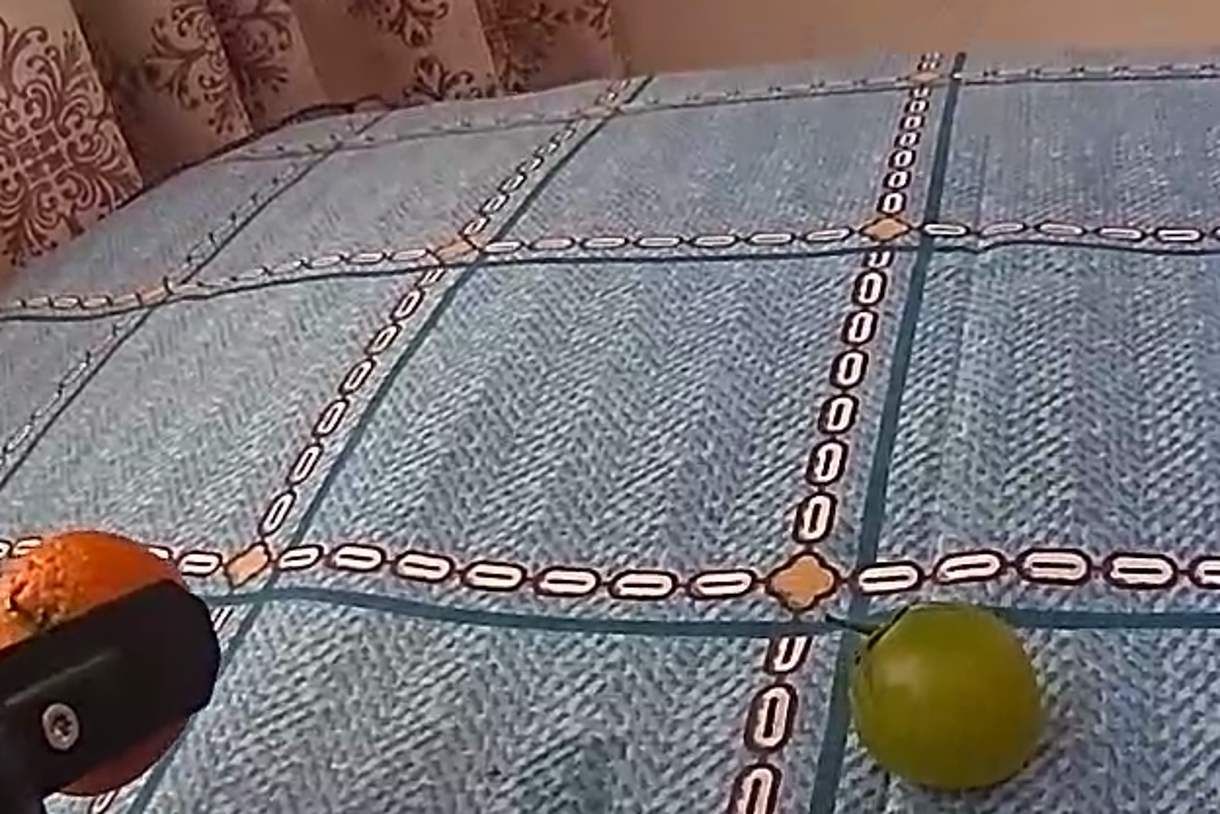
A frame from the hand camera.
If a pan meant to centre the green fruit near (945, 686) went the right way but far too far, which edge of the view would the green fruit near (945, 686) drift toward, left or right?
left

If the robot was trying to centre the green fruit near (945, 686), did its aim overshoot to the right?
no

